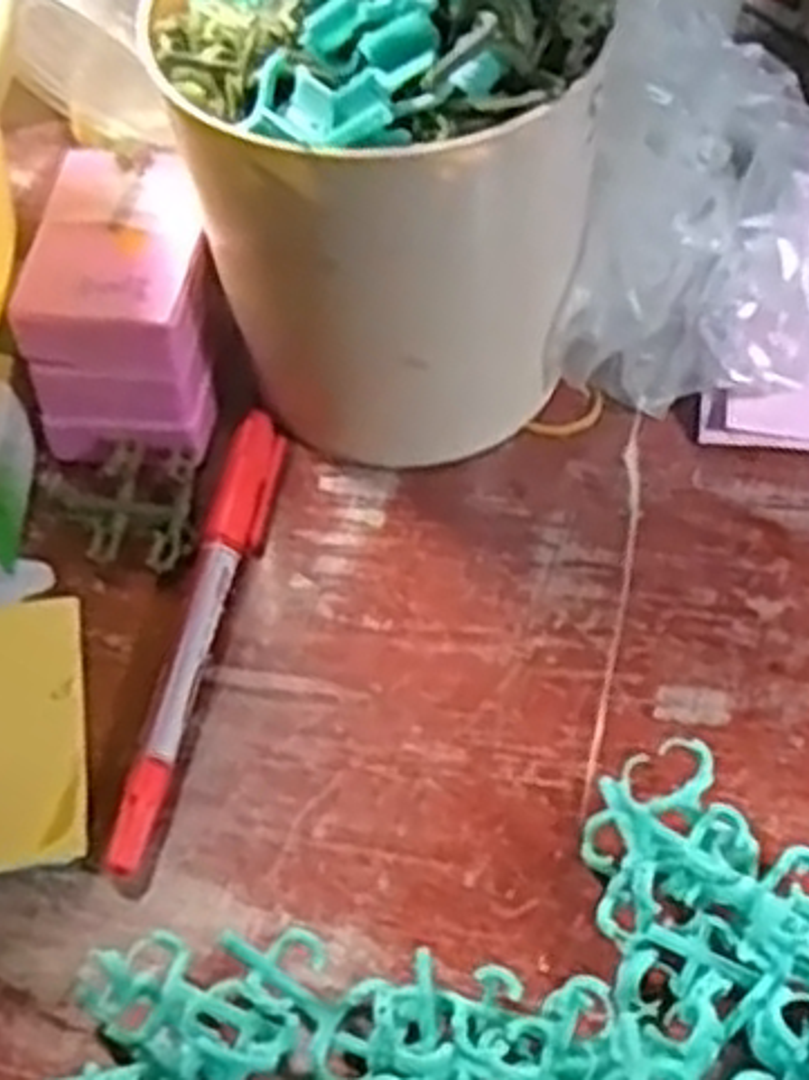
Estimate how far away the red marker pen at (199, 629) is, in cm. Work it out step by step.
Edge pixels: (268, 417), (126, 879)
Actual size across the view ≈ 12.6 cm
Size in pixels = √((268 − 126)² + (879 − 417)²) = 483 px
Focal length ≈ 1420 px
Depth = focal length × actual size ÷ size in pixels = 1420 × 12.6 ÷ 483 = 37.0 cm
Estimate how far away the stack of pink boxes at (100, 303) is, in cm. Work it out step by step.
Edge pixels: (84, 147), (98, 460)
Actual size across the view ≈ 9.0 cm
Size in pixels = √((98 − 84)² + (460 − 147)²) = 313 px
Depth = focal length × actual size ÷ size in pixels = 1420 × 9.0 ÷ 313 = 40.8 cm
